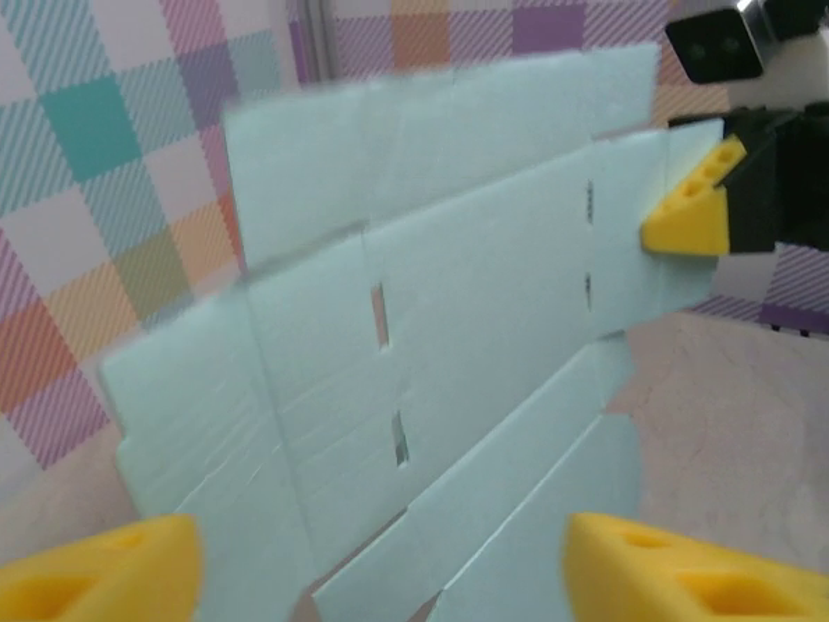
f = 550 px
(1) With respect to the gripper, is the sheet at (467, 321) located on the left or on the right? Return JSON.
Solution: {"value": "right"}
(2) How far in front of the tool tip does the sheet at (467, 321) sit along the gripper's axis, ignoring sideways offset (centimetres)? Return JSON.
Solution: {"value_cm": 11.2}
